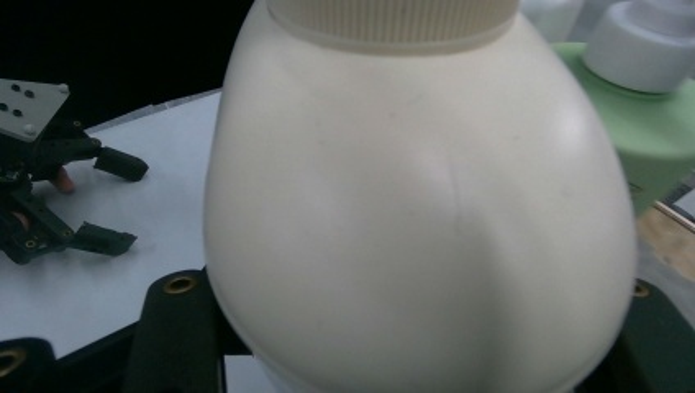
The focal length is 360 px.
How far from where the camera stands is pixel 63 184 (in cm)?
32.2

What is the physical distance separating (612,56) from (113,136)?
0.44m

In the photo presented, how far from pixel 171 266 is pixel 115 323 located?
5.5 centimetres

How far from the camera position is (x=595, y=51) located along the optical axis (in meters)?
0.13

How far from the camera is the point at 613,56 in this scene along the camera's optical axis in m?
0.13

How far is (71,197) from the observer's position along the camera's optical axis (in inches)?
13.12

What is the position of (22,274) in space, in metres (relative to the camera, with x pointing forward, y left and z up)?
(0.284, 0.261, -0.063)

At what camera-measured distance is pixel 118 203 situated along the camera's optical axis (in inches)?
13.02

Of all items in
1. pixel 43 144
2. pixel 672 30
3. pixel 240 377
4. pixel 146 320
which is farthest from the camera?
pixel 43 144

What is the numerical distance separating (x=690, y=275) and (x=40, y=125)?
1.498 feet

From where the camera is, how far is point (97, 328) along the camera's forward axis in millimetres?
259

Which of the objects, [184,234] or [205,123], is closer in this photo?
[184,234]

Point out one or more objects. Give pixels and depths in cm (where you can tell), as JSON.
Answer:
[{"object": "cream bottle", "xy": [410, 203]}, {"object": "green bottle", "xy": [654, 140], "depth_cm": 12.3}]

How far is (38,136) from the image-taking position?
0.23 m

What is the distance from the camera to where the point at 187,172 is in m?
0.36

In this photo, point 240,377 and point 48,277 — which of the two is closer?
point 240,377

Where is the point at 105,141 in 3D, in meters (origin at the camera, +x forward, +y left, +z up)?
(0.384, 0.262, 0.059)

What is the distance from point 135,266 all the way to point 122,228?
0.04m
